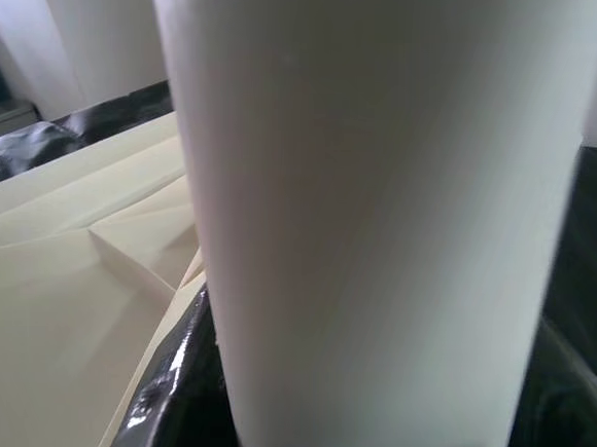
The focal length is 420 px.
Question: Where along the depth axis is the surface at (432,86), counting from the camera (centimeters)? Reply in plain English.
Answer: From where the picture was taken, the surface at (432,86) is about 4.4 cm away.

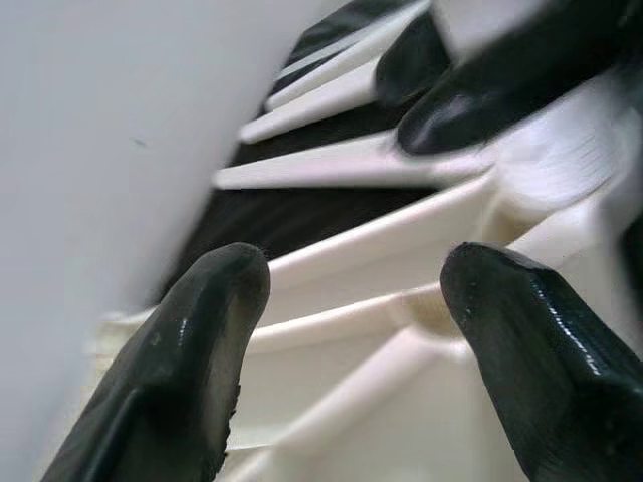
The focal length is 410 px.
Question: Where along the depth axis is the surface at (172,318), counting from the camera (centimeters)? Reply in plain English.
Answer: From where the picture was taken, the surface at (172,318) is about 6.4 cm away.

